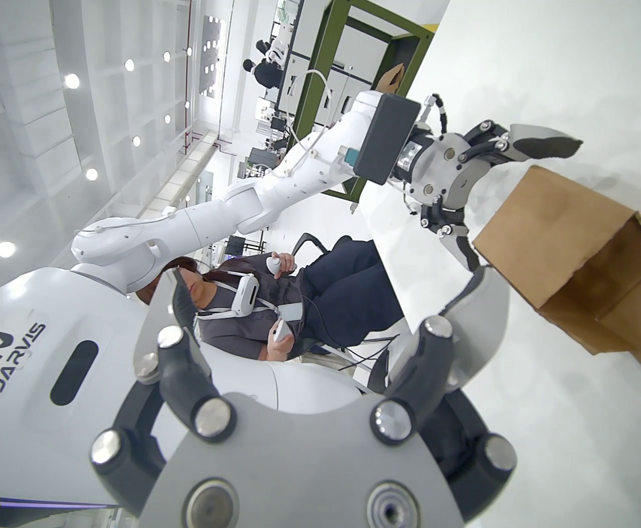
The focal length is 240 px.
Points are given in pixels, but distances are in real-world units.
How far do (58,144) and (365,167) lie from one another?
215.14 inches

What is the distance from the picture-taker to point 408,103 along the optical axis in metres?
0.173

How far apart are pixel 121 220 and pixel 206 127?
715.5 cm

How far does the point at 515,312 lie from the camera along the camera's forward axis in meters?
0.242

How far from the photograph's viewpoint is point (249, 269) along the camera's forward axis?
3.227 feet

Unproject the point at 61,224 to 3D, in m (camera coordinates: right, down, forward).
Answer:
(-4.210, -0.506, 3.827)

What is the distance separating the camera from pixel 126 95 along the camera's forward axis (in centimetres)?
441.0

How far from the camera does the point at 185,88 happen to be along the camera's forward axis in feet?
19.120

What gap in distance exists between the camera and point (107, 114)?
415.4 cm

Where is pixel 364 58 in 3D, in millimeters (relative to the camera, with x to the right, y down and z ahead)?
(244, -871, 1015)

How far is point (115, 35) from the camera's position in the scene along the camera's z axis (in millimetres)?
3753

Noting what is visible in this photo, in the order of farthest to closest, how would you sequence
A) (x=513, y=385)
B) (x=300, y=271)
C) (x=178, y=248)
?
(x=300, y=271) → (x=178, y=248) → (x=513, y=385)

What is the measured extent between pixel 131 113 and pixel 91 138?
1031mm

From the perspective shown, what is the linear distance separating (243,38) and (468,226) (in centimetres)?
684.6

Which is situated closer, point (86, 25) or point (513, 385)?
point (513, 385)

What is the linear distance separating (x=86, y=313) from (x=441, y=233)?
0.421 meters

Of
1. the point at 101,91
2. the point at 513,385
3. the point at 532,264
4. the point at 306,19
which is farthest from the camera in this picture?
the point at 101,91

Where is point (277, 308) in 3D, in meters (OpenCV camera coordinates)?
(-0.133, 0.219, 0.958)

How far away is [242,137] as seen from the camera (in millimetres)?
5976

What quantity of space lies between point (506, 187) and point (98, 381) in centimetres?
52.3

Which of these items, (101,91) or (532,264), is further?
(101,91)

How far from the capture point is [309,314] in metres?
0.928
